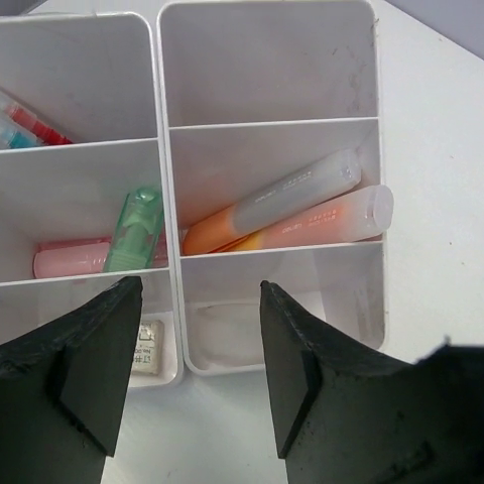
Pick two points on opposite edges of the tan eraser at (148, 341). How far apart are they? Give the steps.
Actual span ≈ 3.0 cm
Opposite edges: (145, 374), (151, 321)
Apparent span = √((151 − 145)² + (374 − 321)²) = 53 px
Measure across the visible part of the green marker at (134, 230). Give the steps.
Actual span ≈ 2.2 cm
Opposite edges: (117, 225), (158, 238)
Apparent span = √((158 − 117)² + (238 − 225)²) = 43 px
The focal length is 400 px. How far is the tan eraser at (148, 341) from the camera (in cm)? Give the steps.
Depth = focal length × actual span ÷ apparent span = 400 × 3.0 ÷ 53 = 22.6 cm
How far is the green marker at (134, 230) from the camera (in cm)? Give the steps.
Depth = focal length × actual span ÷ apparent span = 400 × 2.2 ÷ 43 = 20.5 cm
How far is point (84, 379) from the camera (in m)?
0.085
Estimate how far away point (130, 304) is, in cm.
13.2
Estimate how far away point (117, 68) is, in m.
0.178
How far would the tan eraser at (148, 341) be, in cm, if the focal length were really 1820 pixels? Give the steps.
Depth = focal length × actual span ÷ apparent span = 1820 × 3.0 ÷ 53 = 103.0 cm
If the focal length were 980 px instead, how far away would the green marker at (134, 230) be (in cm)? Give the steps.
Depth = focal length × actual span ÷ apparent span = 980 × 2.2 ÷ 43 = 50.1 cm
